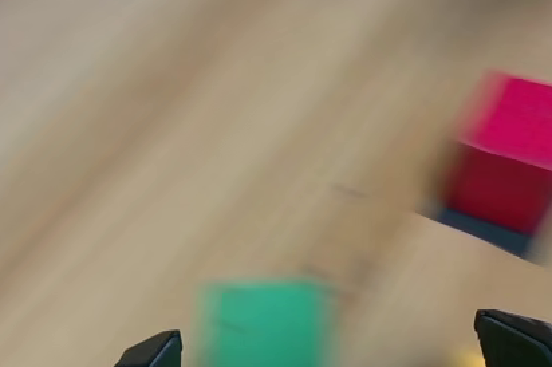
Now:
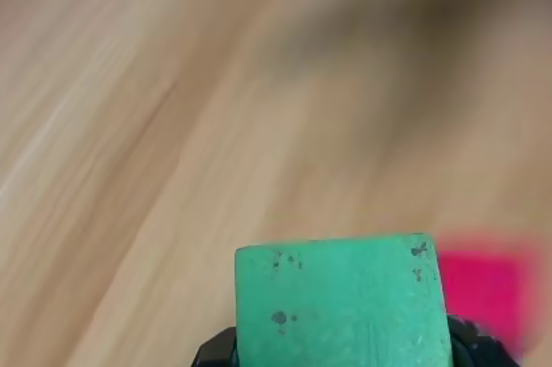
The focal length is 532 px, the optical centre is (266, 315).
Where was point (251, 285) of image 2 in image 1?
moved
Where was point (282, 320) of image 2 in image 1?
moved
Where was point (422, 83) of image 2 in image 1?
out of view
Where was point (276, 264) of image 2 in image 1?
moved
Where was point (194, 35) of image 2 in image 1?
out of view
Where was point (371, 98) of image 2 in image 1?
out of view
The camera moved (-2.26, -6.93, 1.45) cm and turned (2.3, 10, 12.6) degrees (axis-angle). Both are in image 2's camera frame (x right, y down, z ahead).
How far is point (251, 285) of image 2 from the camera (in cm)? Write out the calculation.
Same point in image 1: it moved, so can't triangulate
Depth: about 10.5 cm
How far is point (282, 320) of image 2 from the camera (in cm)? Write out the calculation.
Same point in image 1: it moved, so can't triangulate
Depth: about 10.2 cm
